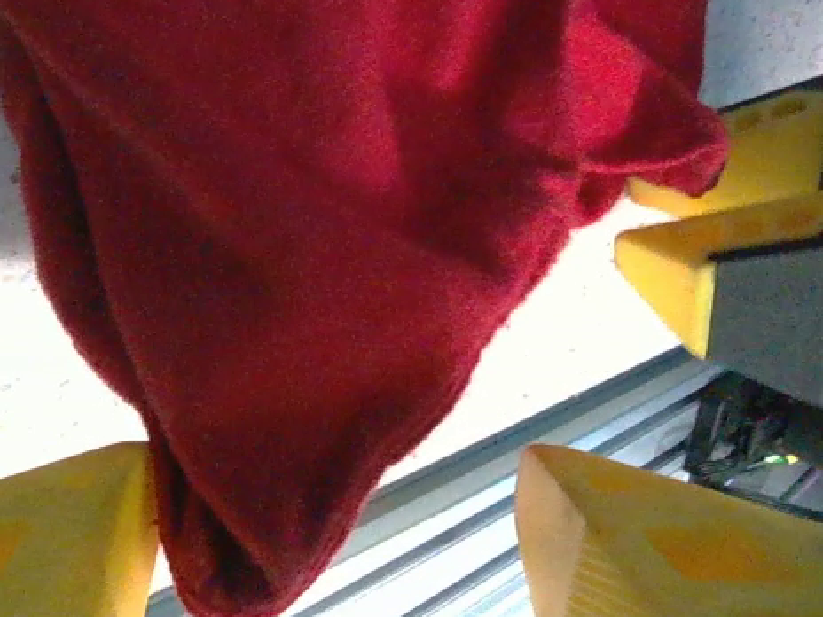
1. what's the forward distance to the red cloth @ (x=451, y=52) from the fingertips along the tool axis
I'd say 2.5 inches.
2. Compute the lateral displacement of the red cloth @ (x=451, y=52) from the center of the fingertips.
It's 0.8 inches to the right.
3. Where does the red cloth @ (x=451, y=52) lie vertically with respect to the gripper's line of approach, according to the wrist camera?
Go 1.7 inches up.
